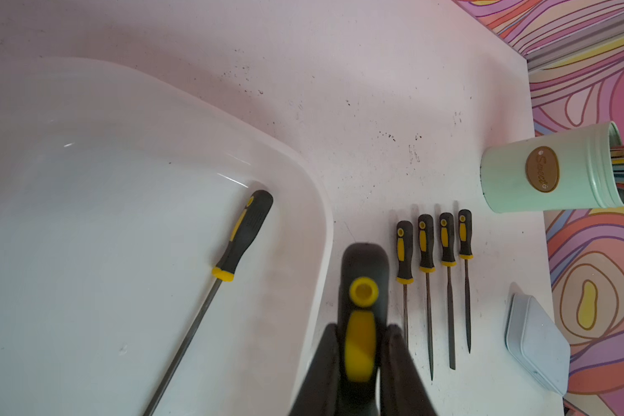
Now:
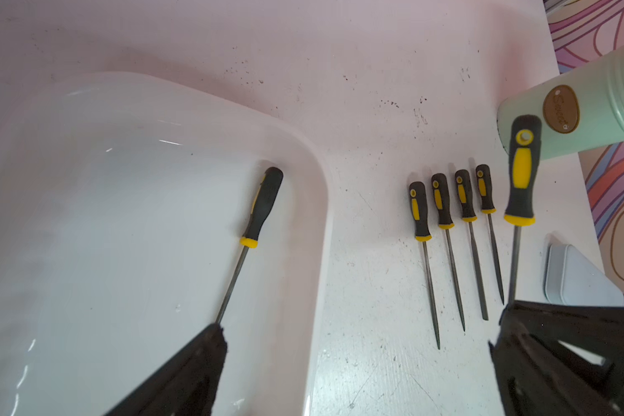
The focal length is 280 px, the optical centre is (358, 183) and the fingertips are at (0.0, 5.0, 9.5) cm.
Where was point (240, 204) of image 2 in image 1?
[218, 227]
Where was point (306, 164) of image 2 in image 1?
[303, 193]
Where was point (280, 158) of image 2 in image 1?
[272, 180]
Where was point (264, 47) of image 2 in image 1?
[269, 55]
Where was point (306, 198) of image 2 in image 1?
[297, 230]
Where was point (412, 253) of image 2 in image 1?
[392, 295]
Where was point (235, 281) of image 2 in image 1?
[200, 320]
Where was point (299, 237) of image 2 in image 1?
[282, 273]
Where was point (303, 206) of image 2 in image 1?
[290, 237]
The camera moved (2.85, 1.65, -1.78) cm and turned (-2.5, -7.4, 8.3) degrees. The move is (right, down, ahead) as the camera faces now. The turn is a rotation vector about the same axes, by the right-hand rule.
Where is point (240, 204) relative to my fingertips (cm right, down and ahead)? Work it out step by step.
Match in image 1: (218, 227)
Lens distortion: small
Corrected for the turn = (218, 227) rotated by (2.5, 7.4, -8.3) degrees = (268, 229)
Parallax in x = 268 - 240 = 28 px
Pixels from centre = 268 - 358 = -90 px
Depth = (focal length * move right - pixels from centre * move ahead) / parallax = (280 * 2.85 - (-90) * (-1.78)) / 28 = (798 - 160.2) / 28 = 637.8 / 28 = 22.8 cm
Right of the camera = (x - centre x) * depth / focal length = (240 - 358) * 22.8 / 280 = -9.6 cm
Down from the camera = (y - centre y) * depth / focal length = (204 - 183) * 22.8 / 280 = 1.7 cm
From the fingertips = (right, down, depth) - fingertips = (-9.6, 1.7, 22.8) - (0.0, 5.0, 9.5) = (-9.6, -3.3, 13.3) cm
Would closing now pinch that exact spot? no
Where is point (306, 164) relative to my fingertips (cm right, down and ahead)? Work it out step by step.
Match in image 1: (303, 193)
Lens distortion: small
Corrected for the turn = (303, 193) rotated by (2.5, 7.4, -8.3) degrees = (341, 186)
Parallax in x = 341 - 306 = 35 px
Pixels from centre = 341 - 358 = -17 px
Depth = (focal length * move right - pixels from centre * move ahead) / parallax = (280 * 2.85 - (-17) * (-1.78)) / 35 = (798 - 30.26) / 35 = 767.74 / 35 = 21.9 cm
Right of the camera = (x - centre x) * depth / focal length = (306 - 358) * 21.9 / 280 = -4.1 cm
Down from the camera = (y - centre y) * depth / focal length = (164 - 183) * 21.9 / 280 = -1.5 cm
From the fingertips = (right, down, depth) - fingertips = (-4.1, -1.5, 21.9) - (0.0, 5.0, 9.5) = (-4.1, -6.5, 12.4) cm
Would closing now pinch that exact spot? no
